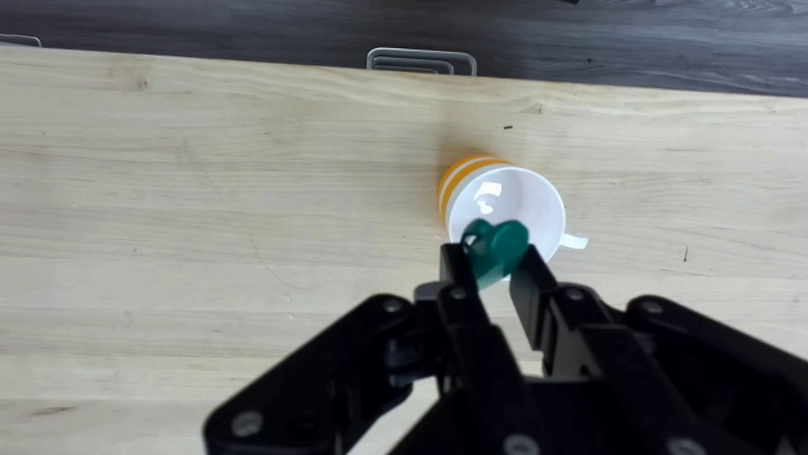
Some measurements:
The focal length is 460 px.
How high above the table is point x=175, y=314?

about 0 cm

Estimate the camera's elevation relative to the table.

about 35 cm

